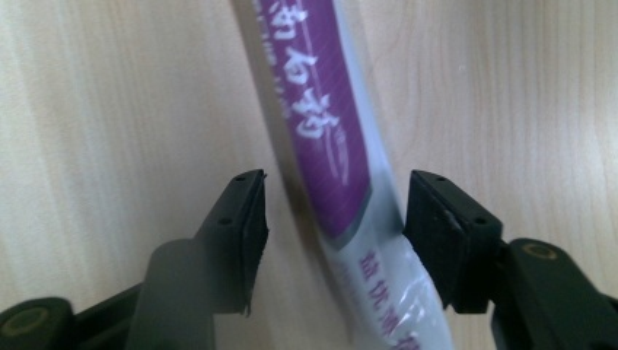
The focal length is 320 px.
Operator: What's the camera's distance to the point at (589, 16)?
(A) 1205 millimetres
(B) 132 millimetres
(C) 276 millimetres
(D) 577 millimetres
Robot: (B)
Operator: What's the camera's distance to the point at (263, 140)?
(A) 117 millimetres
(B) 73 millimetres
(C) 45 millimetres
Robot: (A)
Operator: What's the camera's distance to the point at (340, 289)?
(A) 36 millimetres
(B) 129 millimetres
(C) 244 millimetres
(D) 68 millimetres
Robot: (B)
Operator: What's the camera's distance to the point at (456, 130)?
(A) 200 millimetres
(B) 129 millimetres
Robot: (B)
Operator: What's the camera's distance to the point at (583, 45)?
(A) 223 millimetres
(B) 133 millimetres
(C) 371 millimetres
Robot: (B)
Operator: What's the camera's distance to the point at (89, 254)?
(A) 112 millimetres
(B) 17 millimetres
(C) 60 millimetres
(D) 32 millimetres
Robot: (A)
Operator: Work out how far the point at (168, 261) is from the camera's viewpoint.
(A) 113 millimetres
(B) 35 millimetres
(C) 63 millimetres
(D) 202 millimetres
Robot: (C)
